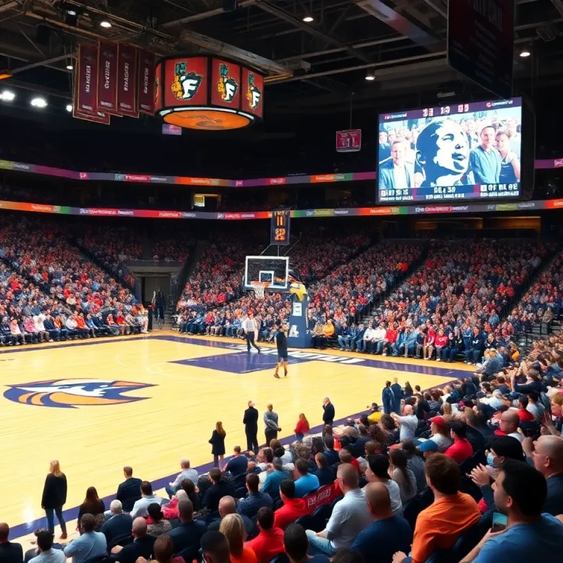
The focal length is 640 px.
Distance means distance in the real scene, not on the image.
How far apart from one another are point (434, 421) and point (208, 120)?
11.2 m

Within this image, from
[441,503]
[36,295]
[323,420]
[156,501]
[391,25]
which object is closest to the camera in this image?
[441,503]

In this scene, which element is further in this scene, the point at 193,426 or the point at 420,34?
the point at 420,34

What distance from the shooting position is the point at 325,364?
71.6 feet

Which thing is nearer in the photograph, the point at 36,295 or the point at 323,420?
the point at 323,420

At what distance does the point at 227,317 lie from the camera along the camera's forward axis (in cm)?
3000

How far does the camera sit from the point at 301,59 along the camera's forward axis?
23.1m

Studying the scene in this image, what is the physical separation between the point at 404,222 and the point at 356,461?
96.1ft

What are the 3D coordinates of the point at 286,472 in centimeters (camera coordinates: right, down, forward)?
(5, 219, 727)

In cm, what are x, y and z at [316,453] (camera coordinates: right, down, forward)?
(43, 213, 788)

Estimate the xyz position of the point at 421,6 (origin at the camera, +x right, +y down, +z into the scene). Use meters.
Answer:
(4.10, -8.04, 18.56)

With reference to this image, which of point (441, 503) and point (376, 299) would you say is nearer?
point (441, 503)

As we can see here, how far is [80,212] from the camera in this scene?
35.4 m

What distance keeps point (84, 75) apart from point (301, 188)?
24099 millimetres

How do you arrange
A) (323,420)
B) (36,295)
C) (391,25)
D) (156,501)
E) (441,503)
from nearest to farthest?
(441,503), (156,501), (323,420), (391,25), (36,295)

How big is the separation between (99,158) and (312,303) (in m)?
17.8

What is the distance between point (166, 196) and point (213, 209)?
512 centimetres

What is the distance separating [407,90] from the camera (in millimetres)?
30250

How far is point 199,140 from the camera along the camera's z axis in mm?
40219

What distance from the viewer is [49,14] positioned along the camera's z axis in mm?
15570

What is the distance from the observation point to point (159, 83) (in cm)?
1459

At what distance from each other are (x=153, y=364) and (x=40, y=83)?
18.2 meters

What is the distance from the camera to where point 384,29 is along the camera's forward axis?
21.7 meters
